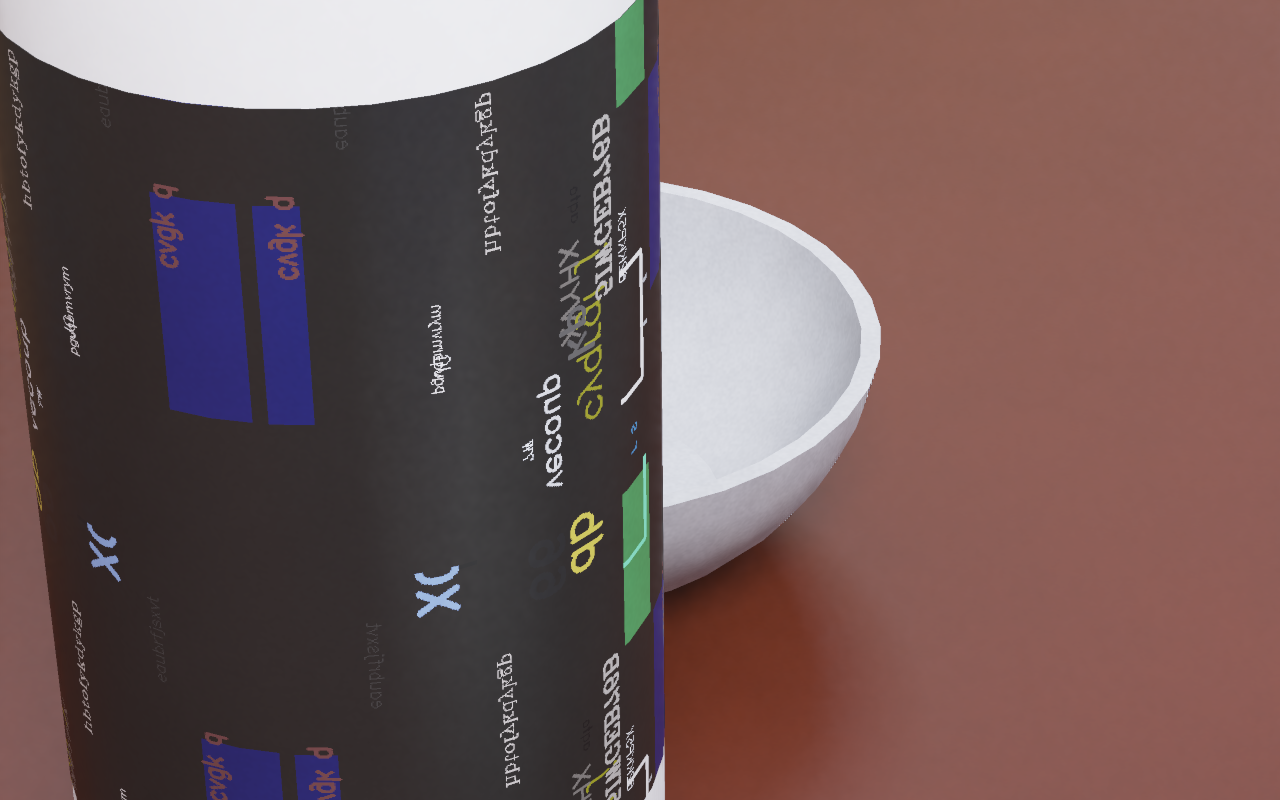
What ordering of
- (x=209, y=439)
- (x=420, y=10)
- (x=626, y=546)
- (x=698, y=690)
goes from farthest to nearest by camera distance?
(x=698, y=690), (x=626, y=546), (x=209, y=439), (x=420, y=10)

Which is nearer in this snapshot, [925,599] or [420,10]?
[420,10]

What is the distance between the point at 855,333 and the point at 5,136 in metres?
0.19

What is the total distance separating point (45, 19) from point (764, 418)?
0.725 ft

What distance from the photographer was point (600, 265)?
39.8 cm

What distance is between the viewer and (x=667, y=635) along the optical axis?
54.6cm

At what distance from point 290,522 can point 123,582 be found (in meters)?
0.03

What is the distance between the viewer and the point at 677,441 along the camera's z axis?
1.918 feet

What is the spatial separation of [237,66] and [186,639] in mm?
76

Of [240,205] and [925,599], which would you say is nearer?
[240,205]

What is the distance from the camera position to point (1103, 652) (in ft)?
1.77

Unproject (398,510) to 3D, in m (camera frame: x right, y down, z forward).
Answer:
(-0.027, 0.012, 0.397)

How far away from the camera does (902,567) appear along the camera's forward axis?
561 millimetres

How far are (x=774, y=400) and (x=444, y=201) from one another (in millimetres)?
204

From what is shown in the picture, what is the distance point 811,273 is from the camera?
0.57 meters

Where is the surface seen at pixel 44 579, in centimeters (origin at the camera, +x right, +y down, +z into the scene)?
(-9.3, 2.8, 56.0)

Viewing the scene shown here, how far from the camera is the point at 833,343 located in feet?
1.86

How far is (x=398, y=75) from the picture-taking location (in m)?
0.37

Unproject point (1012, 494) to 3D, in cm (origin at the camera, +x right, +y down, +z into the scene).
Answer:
(6.0, 1.5, 57.8)

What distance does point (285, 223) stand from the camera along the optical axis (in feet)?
1.24

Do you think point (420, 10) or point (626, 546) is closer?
point (420, 10)

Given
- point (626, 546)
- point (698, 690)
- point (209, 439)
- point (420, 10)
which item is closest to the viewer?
point (420, 10)

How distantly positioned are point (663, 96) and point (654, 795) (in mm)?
267
